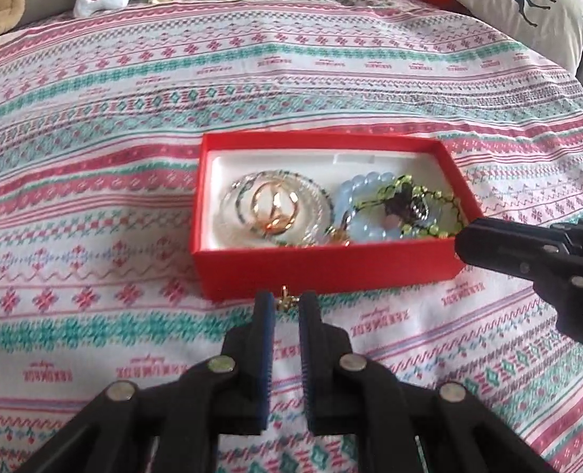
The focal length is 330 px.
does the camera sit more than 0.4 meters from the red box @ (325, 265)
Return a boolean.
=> false
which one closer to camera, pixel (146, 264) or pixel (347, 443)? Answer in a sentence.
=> Of pixel (146, 264) and pixel (347, 443), the one in front from the camera's view is pixel (347, 443).
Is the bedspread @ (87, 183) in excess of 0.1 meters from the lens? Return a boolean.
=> true
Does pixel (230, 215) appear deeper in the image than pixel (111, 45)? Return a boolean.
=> false
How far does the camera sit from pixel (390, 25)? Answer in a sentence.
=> Pixel (390, 25) lies at roughly 0.422 meters from the camera.
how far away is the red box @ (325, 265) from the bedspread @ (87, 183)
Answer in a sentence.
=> As the crow flies, the bedspread @ (87, 183) to the red box @ (325, 265) is 0.186 meters.
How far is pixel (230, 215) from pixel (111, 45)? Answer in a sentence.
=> Measured point to point, pixel (230, 215) and pixel (111, 45) are 0.322 meters apart.
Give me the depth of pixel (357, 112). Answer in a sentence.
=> From the lens, pixel (357, 112) is about 0.293 meters away.
